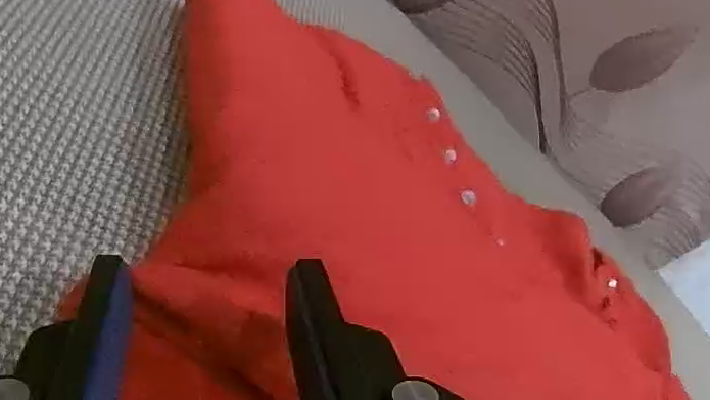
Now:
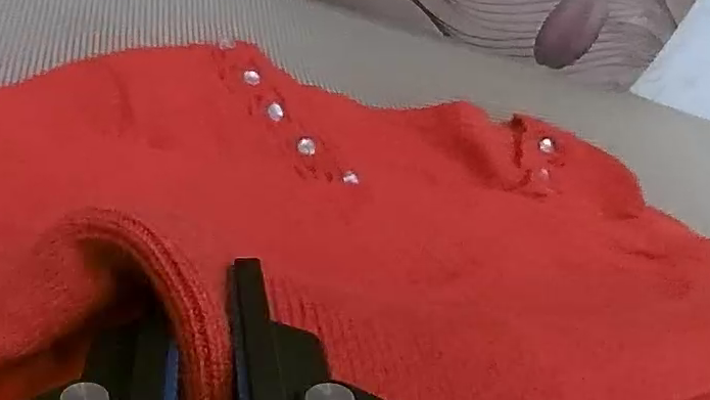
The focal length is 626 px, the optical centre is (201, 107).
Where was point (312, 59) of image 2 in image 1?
[462, 124]
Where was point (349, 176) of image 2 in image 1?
[497, 238]
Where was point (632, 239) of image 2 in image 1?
[662, 390]
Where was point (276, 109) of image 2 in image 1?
[451, 154]
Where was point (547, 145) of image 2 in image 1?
[613, 285]
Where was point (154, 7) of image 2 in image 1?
[349, 11]
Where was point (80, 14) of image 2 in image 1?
out of view
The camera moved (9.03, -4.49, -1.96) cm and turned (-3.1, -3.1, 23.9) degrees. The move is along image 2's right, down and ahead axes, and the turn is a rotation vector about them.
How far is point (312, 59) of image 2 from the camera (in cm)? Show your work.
In image 1: (462, 124)
Lens distortion: too large to triangulate
Estimated depth ≈ 33.8 cm
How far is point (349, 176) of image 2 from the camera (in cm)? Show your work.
In image 1: (497, 238)
Lens distortion: too large to triangulate
Estimated depth ≈ 26.3 cm
